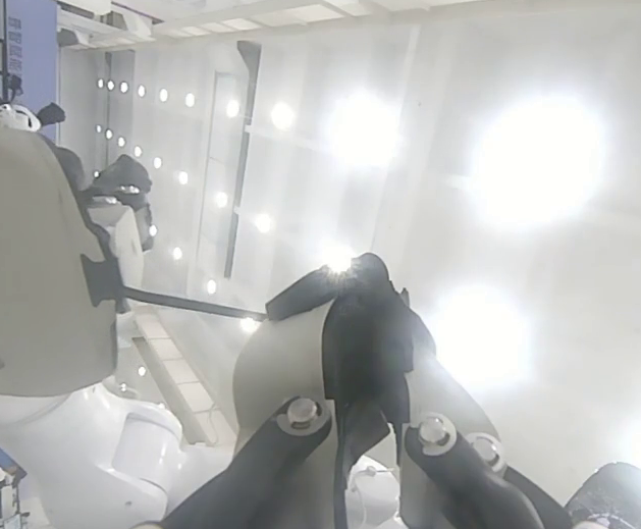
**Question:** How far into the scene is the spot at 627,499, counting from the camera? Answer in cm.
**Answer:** The camera is 51.5 centimetres from the spot at 627,499.

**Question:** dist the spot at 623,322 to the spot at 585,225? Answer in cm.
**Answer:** approx 85.5 centimetres

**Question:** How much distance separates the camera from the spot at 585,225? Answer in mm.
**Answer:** About 3601 millimetres from the camera.

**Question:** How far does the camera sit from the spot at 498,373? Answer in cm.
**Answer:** Estimated at 412.8 centimetres.

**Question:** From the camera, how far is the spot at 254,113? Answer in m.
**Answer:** Looks like 6.749 metres.

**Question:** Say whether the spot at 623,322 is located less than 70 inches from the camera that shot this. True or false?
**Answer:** False

